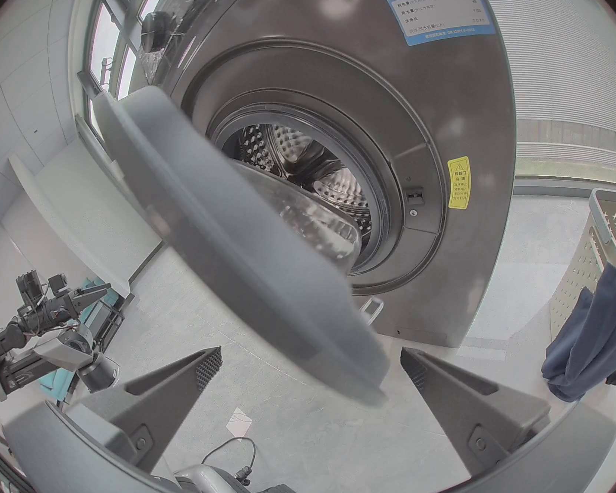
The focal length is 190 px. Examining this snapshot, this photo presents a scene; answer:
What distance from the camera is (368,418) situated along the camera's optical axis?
0.38 metres

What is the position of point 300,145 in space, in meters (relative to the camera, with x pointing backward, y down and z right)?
(-0.531, -0.297, -0.020)

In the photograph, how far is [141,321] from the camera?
1330 mm

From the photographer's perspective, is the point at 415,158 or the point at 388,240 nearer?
the point at 415,158

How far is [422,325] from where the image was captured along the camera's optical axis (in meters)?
0.37

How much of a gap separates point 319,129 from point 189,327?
125.6 cm

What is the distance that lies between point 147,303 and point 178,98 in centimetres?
200.6

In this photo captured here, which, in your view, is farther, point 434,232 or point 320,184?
point 320,184

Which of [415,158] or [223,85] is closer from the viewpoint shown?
[415,158]

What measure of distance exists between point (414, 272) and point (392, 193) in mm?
138

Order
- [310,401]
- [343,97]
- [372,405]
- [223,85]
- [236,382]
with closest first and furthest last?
[343,97] < [223,85] < [372,405] < [310,401] < [236,382]

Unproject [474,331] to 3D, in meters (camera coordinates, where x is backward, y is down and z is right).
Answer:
(-0.399, 0.229, 0.458)

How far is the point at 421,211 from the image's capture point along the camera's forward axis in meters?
0.20

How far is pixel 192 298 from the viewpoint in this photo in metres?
1.24

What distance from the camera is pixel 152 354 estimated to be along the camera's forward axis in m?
0.97

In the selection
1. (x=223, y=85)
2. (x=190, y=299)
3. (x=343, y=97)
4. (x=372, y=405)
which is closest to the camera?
(x=343, y=97)

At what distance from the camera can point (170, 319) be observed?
3.835 feet

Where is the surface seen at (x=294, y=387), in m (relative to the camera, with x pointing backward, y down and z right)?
(-0.526, 0.449, -0.042)

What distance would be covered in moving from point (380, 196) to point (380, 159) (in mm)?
44

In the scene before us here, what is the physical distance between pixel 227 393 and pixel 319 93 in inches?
35.26

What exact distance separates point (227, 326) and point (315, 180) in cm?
79.3

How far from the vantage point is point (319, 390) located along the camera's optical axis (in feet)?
1.60

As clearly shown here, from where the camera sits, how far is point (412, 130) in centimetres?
13.9
